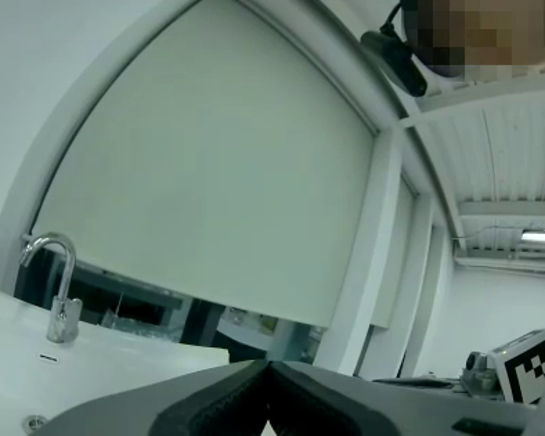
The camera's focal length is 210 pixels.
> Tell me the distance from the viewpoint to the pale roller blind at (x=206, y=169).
80.7cm
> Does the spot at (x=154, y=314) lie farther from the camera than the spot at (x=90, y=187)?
Yes
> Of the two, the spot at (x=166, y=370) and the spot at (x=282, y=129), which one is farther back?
The spot at (x=282, y=129)
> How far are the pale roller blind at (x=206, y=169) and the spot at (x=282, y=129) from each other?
45.8cm
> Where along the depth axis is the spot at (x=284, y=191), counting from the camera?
101.3cm
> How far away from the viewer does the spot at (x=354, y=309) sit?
111.0cm
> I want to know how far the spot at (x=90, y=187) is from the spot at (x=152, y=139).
27.6cm
